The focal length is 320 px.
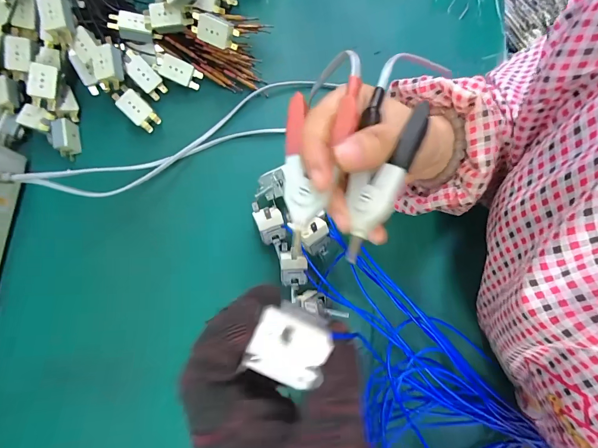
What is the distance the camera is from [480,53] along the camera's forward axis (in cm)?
41.6

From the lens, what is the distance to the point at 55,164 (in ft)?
1.339

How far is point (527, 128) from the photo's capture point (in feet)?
0.818

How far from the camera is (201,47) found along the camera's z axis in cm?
40.6

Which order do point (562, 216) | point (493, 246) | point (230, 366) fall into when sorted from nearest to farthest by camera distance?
point (230, 366) → point (562, 216) → point (493, 246)

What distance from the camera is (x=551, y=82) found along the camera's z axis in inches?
8.62

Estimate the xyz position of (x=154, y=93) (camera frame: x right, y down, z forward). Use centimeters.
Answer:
(-19.0, -17.1, 41.8)

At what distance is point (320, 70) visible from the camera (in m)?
0.434

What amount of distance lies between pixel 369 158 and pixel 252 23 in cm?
34.2

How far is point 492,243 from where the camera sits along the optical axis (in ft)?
0.834

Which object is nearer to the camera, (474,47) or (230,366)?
(230,366)

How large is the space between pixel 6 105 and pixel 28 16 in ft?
0.363

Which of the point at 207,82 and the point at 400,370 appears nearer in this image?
the point at 400,370

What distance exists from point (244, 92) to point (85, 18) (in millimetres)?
217

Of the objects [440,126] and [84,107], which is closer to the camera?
[440,126]

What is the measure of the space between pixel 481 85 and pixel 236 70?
11.77 inches

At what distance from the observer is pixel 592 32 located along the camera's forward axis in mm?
192

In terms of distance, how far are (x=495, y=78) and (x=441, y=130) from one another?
13.0 cm

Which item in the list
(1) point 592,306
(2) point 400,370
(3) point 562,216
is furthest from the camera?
(2) point 400,370

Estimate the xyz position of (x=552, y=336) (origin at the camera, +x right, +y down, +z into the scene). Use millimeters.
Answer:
(146, 65, 184)

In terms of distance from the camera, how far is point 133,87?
40.6cm

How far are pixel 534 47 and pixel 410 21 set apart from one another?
0.586 ft

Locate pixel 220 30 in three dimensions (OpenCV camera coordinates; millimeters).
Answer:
(-91, -224, 370)
